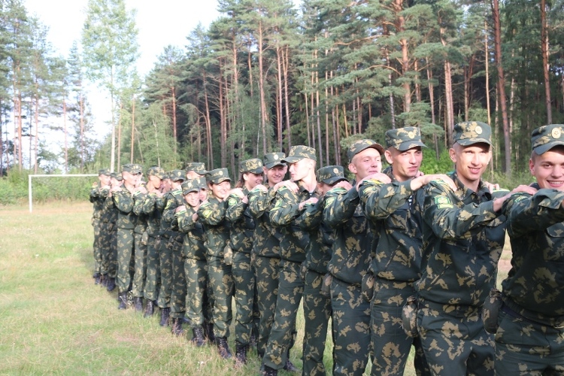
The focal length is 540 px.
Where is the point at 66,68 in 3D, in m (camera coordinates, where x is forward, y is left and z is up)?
(51.50, 20.41, 11.29)

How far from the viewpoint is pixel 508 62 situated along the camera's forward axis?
22406 millimetres

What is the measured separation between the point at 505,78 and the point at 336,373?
2801 cm

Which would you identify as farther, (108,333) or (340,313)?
(108,333)

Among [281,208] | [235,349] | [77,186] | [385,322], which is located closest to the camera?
[385,322]

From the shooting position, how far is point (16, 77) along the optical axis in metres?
46.2

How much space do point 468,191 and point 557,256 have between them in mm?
706

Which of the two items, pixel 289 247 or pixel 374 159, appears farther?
pixel 289 247

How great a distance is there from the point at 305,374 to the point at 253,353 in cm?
169

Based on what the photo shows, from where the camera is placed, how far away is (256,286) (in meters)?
6.36

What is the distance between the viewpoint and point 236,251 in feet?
21.1

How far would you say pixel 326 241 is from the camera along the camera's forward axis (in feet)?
16.0

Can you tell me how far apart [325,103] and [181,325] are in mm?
24861

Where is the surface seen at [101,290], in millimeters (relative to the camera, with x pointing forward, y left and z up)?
(10820, 3585, -2043)

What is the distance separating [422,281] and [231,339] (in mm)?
4468

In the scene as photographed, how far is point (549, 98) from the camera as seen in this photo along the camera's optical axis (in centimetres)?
2345

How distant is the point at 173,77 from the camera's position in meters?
49.1

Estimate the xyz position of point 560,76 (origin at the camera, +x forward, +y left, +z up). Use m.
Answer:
(30.73, -15.75, 6.31)

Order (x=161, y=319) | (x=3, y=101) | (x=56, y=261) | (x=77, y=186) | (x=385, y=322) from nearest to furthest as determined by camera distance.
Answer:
(x=385, y=322), (x=161, y=319), (x=56, y=261), (x=77, y=186), (x=3, y=101)

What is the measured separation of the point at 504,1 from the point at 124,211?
2109cm

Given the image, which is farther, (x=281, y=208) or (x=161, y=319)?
(x=161, y=319)

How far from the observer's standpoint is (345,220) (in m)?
3.96

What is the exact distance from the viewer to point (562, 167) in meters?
2.82
